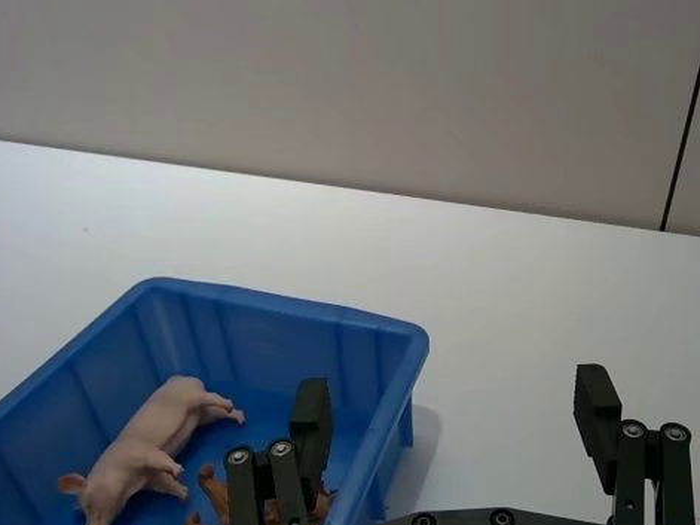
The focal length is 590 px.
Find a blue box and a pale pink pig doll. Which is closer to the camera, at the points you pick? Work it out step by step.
Blue box: at (251, 342), depth ≈ 34.3 cm
Pale pink pig doll: at (135, 461), depth ≈ 29.1 cm
Depths: 29.1 < 34.3
Closer to the camera: pale pink pig doll
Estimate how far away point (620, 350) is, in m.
0.406
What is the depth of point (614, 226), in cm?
53.0
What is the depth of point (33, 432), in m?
0.277
